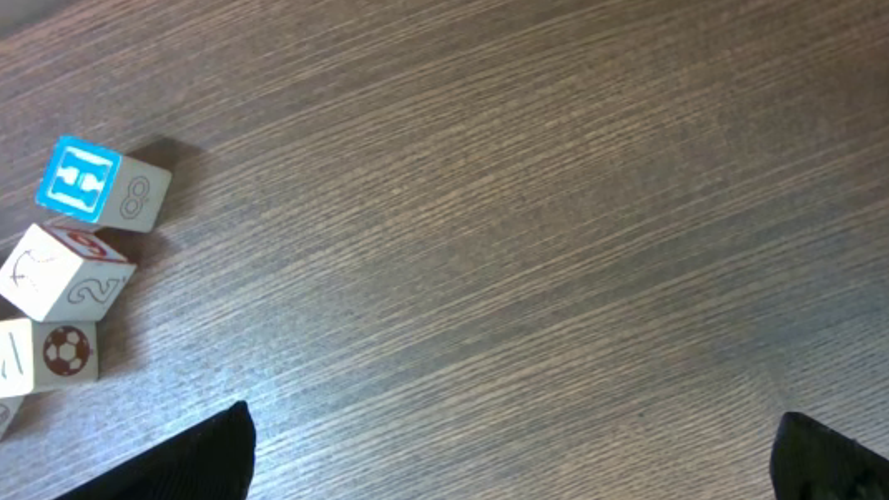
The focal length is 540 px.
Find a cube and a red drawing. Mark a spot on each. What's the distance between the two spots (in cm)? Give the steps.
Cube: at (103, 186), depth ≈ 21.6 cm
Red drawing: at (65, 351), depth ≈ 22.3 cm
Offset in the image plane ≈ 7.1 cm
Depth offset = 22.3 - 21.6 = 0.7 cm
Distance = sqrt(offset in the image plane^2 + depth offset^2) = sqrt(7.1^2 + 0.7^2) = 7.1 cm
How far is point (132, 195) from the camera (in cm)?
22.7
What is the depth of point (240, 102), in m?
0.248
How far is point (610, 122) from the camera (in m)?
0.232
